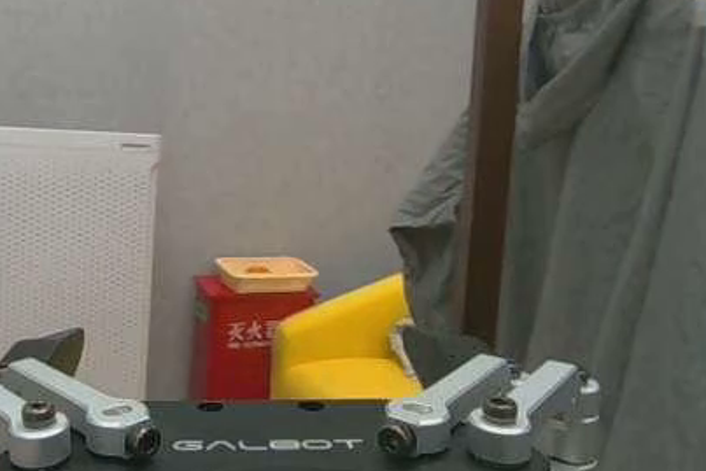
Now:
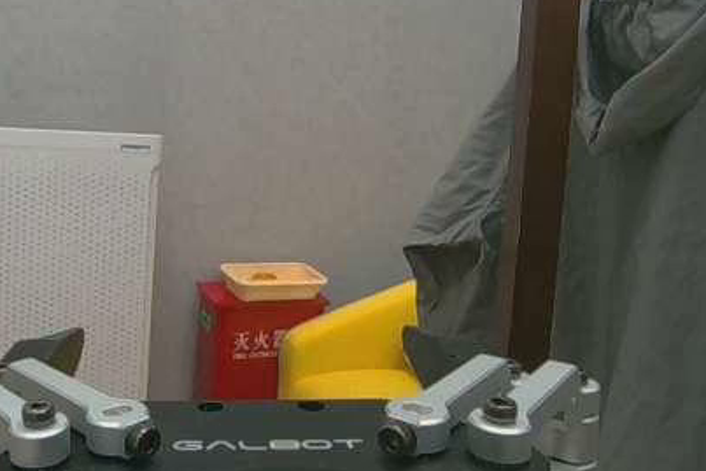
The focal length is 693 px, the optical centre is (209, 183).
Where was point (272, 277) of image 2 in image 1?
[265, 270]
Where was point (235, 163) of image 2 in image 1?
[230, 162]
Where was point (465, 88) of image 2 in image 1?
[450, 90]
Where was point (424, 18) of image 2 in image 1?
[411, 23]
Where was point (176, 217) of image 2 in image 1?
[173, 214]
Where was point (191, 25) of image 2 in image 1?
[188, 30]
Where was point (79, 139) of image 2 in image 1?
[83, 138]
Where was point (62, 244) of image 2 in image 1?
[66, 237]
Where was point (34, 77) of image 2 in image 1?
[38, 80]
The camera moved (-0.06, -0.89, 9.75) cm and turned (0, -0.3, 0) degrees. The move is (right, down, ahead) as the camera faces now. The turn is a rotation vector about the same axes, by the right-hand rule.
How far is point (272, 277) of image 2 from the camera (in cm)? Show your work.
In image 1: (265, 270)
Lens distortion: small
Corrected for the turn = (265, 270) rotated by (0, 0.3, 0) degrees = (269, 270)
Parallax in y = 270 - 277 = -7 px, too small to triangulate
Depth by eye ~ 194.4 cm
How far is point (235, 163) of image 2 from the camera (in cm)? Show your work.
In image 1: (230, 162)
Lens distortion: small
Corrected for the turn = (230, 162) rotated by (0, 0.3, 0) degrees = (234, 162)
Parallax in x = 234 - 235 = -1 px, too small to triangulate
Depth by eye ~ 211.5 cm
